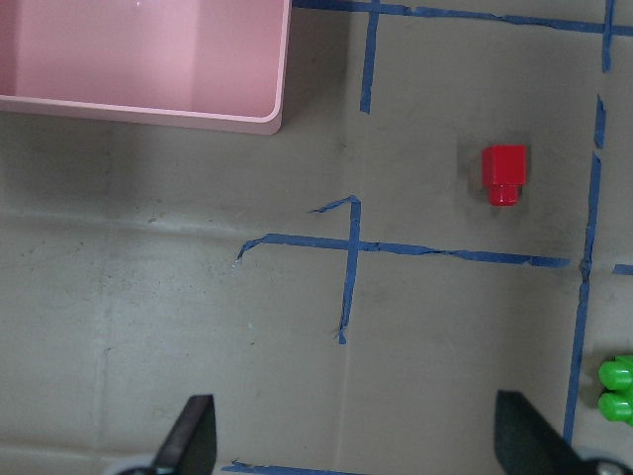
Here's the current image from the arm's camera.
Report the depth value at the spot at pixel x=528, y=373.
Answer:
472 millimeters.
Please determine how far apart the spot at pixel x=268, y=235 and the spot at pixel x=61, y=448 are.
Answer:
313 millimeters.
How far does the spot at pixel x=528, y=373 sit from the spot at pixel x=144, y=391?
Answer:
396 millimeters.
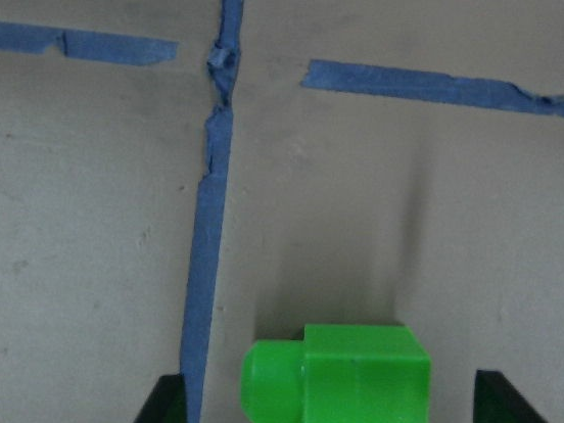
Report the depth value at the spot at pixel x=16, y=88.
Answer:
172 millimeters.
Please determine how far apart the spot at pixel x=351, y=77 and the spot at pixel x=526, y=403 are.
Answer:
114 millimeters.
How far does the spot at pixel x=368, y=162 sit from the spot at pixel x=217, y=336?
Answer:
84 millimeters.
